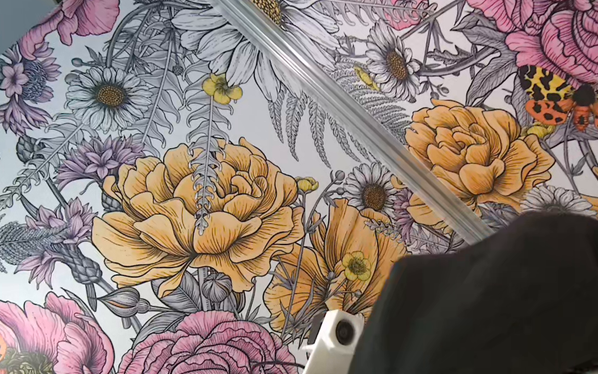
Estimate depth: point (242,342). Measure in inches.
~23.9 inches
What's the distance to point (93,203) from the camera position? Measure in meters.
~0.637 meters
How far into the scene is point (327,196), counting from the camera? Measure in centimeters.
~69.2 centimeters
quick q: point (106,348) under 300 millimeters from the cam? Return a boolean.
False
